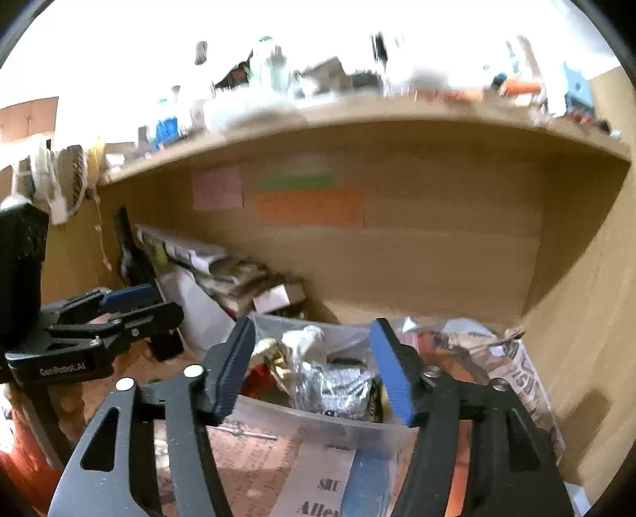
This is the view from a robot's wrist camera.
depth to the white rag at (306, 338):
32.5 centimetres.
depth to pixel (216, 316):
40.5 centimetres.
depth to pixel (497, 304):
33.8 centimetres.
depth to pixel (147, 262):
35.8 centimetres.
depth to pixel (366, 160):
35.3 centimetres.
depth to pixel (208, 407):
6.0 centimetres.
